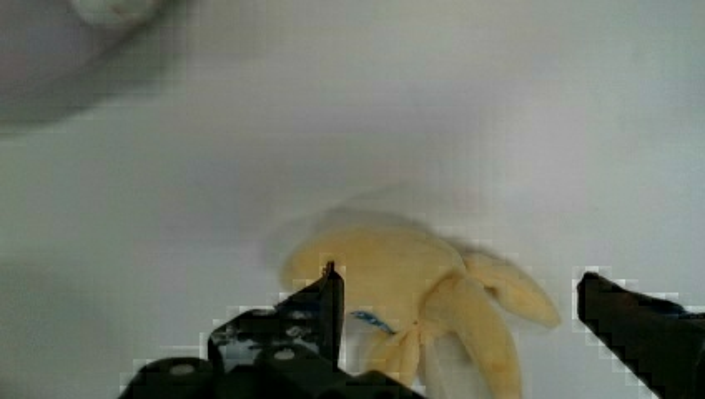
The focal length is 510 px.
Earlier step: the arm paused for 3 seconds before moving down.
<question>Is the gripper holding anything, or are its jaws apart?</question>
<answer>Its jaws are apart and it doesn't appear to be gripping anything, though one jaw overlaps an object in the view.</answer>
<question>Distance from camera: which is greater, the point at <650, 328> or the point at <122, 107>?</question>
<answer>the point at <122, 107></answer>
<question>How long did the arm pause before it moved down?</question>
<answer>3 seconds</answer>
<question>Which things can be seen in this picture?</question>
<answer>A soft yellow-orange object with limb-like parts, two black gripper jaws, a pale surface and part of a rounded pale object are in view.</answer>
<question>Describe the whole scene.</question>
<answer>A wrist camera looks down at a pale, plain surface where a soft yellow-orange object with several floppy limb-like parts is lying. Black gripper jaws come in from the bottom left and the right. Part of a rounded, pale object shows in the top left corner.</answer>
